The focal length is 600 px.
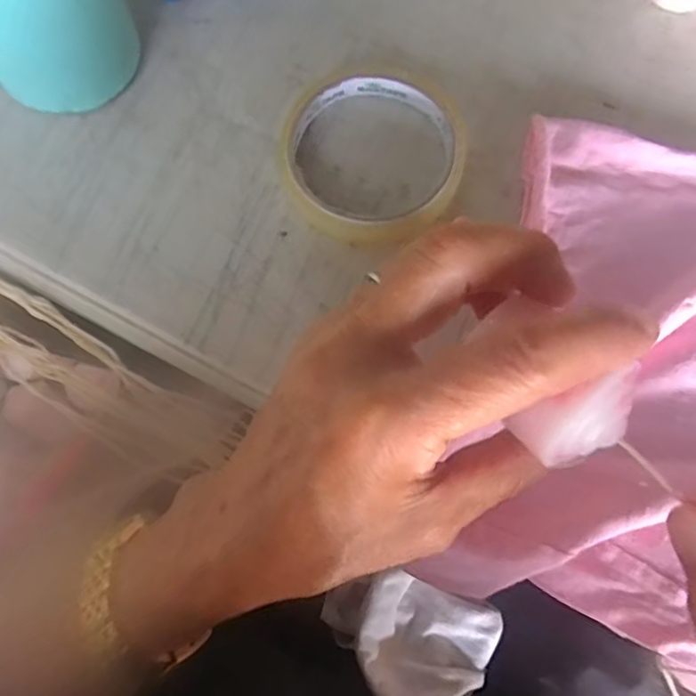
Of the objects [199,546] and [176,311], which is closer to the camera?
[199,546]

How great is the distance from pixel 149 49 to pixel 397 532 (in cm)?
27.4

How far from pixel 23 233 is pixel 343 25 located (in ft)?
0.632

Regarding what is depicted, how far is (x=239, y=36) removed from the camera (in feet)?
1.030

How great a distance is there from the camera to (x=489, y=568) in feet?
0.776

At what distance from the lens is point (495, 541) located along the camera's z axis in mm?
238

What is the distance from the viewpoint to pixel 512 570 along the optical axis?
0.235 m

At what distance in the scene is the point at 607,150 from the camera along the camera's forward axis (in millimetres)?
290

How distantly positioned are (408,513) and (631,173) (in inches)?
8.38

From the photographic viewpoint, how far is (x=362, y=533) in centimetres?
16.7

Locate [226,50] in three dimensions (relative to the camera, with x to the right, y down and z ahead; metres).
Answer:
(-0.063, -0.154, 0.311)

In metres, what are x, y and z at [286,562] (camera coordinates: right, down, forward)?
(-0.018, 0.061, 0.172)

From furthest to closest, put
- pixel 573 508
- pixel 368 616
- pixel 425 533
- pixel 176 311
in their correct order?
pixel 368 616 > pixel 176 311 > pixel 573 508 > pixel 425 533

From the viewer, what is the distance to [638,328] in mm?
154

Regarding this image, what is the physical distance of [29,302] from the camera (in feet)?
0.975

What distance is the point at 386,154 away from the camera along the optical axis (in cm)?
29.7

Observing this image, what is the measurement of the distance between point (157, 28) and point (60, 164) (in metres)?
0.090

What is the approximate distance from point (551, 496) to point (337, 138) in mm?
192

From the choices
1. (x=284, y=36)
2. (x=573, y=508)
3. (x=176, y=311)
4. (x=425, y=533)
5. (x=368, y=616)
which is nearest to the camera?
(x=425, y=533)

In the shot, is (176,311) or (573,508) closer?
(573,508)

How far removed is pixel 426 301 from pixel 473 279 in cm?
1.4

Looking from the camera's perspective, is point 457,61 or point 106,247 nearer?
point 106,247

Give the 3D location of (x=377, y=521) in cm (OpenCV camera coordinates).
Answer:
(0.8, 4.8, 16.6)
